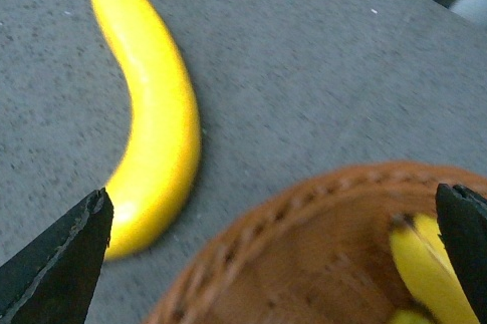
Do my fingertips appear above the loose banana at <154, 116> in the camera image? No
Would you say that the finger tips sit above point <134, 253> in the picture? Yes
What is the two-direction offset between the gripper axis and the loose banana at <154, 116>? Left 0.048 m; down 0.040 m
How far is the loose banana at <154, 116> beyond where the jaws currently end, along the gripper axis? 0.107 m
